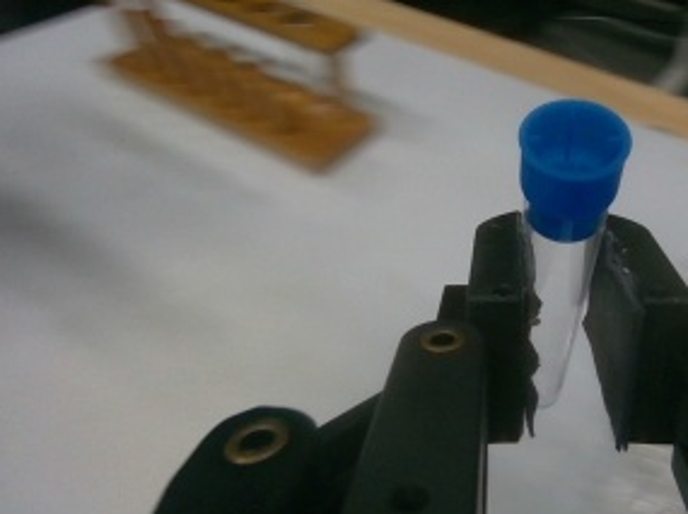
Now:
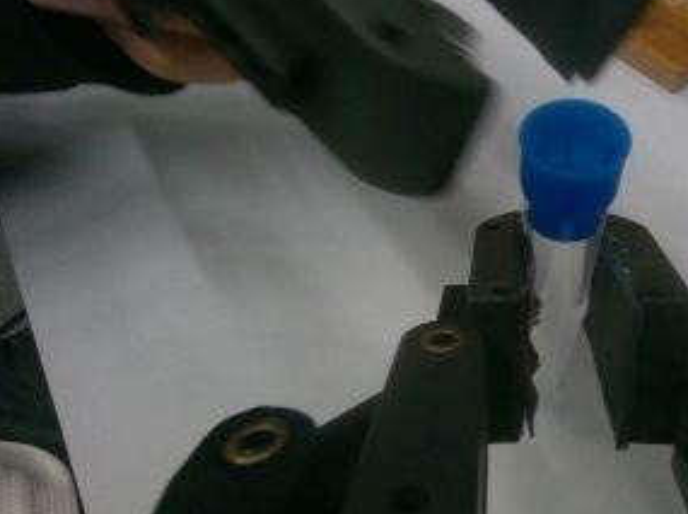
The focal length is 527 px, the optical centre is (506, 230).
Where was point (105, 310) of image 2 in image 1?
out of view
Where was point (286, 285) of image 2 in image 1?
out of view
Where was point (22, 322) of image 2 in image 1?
out of view
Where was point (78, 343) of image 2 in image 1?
out of view
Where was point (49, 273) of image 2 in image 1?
out of view
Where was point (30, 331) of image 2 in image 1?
out of view
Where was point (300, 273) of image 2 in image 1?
out of view
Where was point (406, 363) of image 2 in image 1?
on the gripper
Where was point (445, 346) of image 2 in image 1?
on the gripper
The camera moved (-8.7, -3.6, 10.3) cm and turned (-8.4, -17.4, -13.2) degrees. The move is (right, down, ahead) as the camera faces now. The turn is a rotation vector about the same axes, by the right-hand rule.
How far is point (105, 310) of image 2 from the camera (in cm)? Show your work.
In image 1: out of view, so can't triangulate
Depth by eye ≈ 21.2 cm
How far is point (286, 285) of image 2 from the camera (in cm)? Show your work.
In image 1: out of view, so can't triangulate
Depth by eye ≈ 21.6 cm
